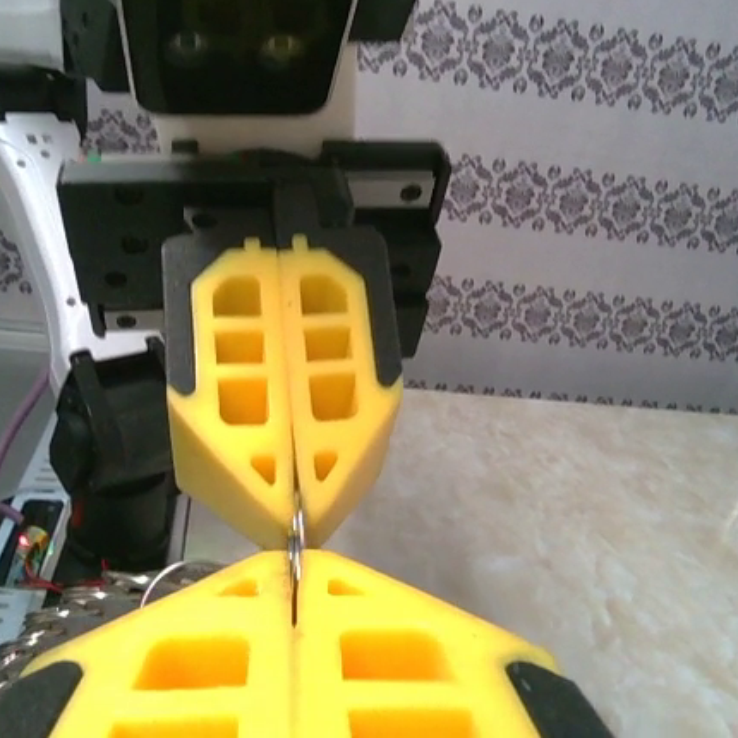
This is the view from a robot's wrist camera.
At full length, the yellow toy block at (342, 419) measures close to 55 mm.
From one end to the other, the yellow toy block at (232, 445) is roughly 59 mm.
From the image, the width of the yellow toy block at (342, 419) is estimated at 24 mm.
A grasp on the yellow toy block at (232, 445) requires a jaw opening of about 24 mm.
